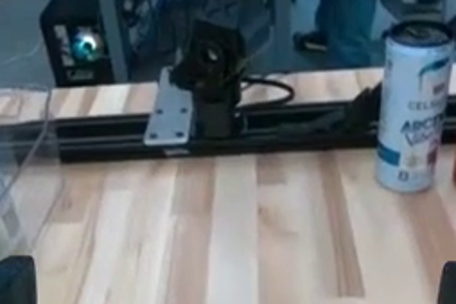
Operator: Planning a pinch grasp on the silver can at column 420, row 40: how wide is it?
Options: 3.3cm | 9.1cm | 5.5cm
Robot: 5.5cm
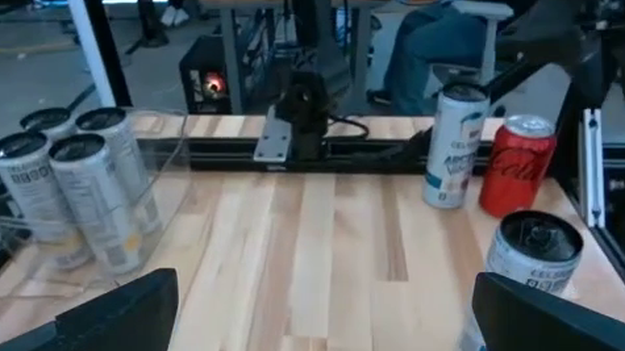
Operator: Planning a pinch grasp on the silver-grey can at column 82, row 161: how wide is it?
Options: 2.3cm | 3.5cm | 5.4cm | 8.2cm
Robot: 5.4cm
